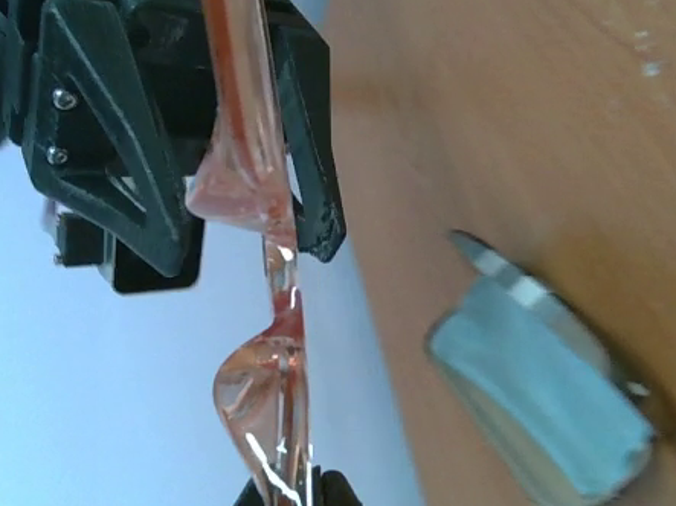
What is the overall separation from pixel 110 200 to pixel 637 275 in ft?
0.759

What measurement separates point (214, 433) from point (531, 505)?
309 mm

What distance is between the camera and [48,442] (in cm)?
51.9

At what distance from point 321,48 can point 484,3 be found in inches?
8.97

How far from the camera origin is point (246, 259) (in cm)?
70.2

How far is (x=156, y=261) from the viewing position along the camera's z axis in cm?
16.3

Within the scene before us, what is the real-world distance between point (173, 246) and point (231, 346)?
484 millimetres

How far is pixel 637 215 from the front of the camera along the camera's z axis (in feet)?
0.926

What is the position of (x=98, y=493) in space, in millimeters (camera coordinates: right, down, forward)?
(-213, 214, 501)

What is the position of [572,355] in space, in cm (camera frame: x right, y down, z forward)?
(11.5, 5.1, 30.0)

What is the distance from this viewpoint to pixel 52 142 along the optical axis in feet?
0.599

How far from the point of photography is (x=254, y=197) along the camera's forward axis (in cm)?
12.5

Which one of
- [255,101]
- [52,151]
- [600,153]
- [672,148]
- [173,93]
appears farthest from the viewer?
[600,153]

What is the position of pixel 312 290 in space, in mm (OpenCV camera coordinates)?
(-31, 44, 692)

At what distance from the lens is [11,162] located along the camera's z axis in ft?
2.364

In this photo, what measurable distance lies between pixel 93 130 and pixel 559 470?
0.831 feet

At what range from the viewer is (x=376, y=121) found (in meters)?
0.601

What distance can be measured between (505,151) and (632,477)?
199 mm

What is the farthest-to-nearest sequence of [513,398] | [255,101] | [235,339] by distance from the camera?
1. [235,339]
2. [513,398]
3. [255,101]

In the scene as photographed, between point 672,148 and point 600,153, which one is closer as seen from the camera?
point 672,148

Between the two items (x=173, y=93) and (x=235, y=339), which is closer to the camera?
(x=173, y=93)

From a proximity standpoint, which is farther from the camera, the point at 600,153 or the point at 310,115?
the point at 600,153

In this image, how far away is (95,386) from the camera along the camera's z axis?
0.563 meters
